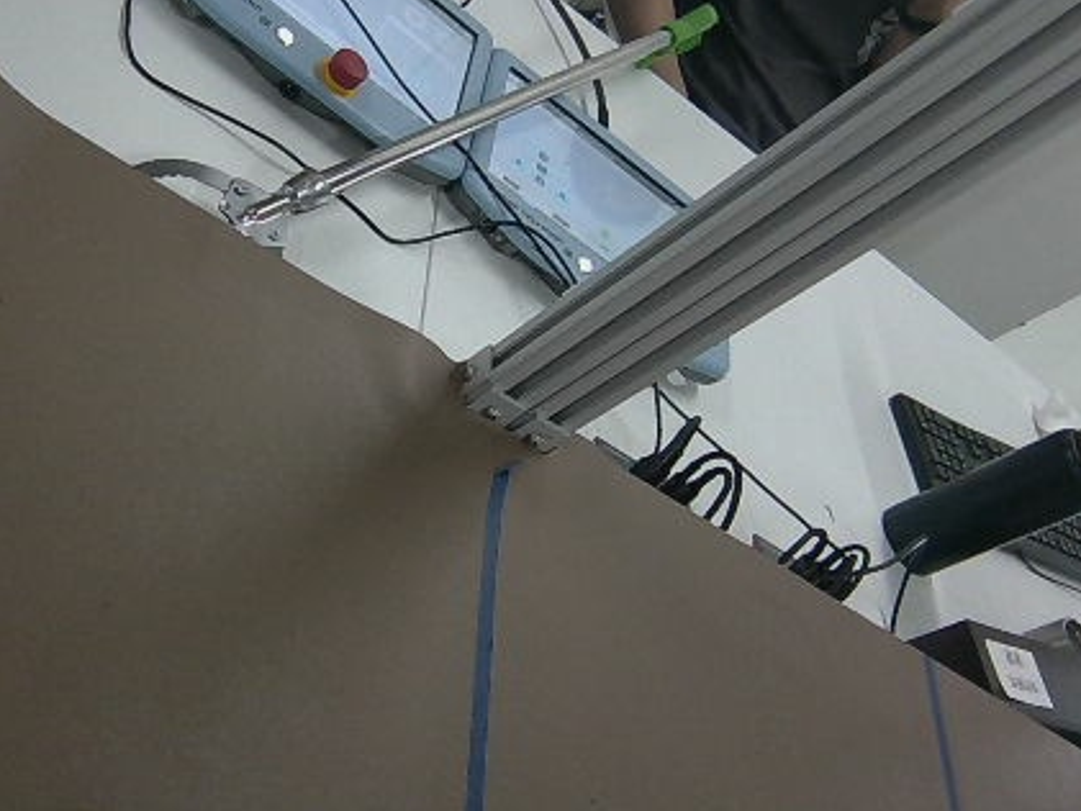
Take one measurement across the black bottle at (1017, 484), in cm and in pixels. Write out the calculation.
Real size ≈ 6.9 cm
Endpoints: (1004, 454), (1037, 530)
Size in the image = √((1037 − 1004)² + (530 − 454)²) = 83 px
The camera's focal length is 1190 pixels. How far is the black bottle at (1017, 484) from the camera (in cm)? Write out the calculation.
Distance from the camera = focal length × real size / size in the image = 1190 × 6.9 / 83 = 98.9 cm
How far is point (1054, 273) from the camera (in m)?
2.256
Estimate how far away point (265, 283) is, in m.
0.611
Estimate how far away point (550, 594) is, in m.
0.630
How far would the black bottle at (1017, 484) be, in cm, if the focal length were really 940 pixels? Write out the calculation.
Distance from the camera = focal length × real size / size in the image = 940 × 6.9 / 83 = 78.1 cm
